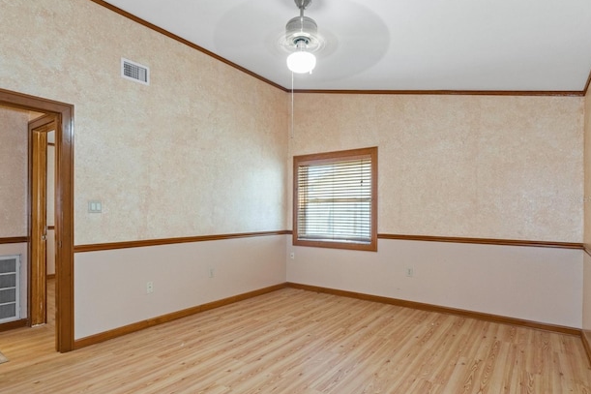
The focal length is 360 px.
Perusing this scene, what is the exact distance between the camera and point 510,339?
362 centimetres

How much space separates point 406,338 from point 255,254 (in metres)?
2.40

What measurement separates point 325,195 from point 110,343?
339cm

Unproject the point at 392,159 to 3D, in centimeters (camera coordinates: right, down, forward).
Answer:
(133, -52, 490)

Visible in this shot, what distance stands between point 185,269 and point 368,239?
8.29ft

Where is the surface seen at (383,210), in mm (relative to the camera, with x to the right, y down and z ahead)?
(1220, 188, 4945)

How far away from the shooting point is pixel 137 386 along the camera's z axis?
2.56 meters

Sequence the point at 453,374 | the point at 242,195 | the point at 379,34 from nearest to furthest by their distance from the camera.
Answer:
the point at 453,374 → the point at 379,34 → the point at 242,195

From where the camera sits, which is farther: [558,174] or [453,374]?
[558,174]

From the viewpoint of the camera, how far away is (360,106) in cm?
516

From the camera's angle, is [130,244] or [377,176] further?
[377,176]

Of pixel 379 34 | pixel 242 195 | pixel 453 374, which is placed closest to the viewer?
pixel 453 374

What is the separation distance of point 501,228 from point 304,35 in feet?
10.2

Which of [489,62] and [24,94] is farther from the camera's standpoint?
[489,62]

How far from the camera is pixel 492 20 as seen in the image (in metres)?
2.89

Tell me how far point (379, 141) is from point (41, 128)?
4.09m

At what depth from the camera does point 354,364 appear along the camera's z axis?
2989mm

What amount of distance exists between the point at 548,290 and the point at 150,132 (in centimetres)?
466

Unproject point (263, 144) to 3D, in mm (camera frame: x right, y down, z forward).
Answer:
(-476, -778, 5320)

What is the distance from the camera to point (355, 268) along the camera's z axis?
16.9ft

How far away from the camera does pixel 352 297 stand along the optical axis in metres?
5.15

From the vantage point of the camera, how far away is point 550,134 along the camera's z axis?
13.0ft

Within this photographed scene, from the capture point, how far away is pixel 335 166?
5416 mm
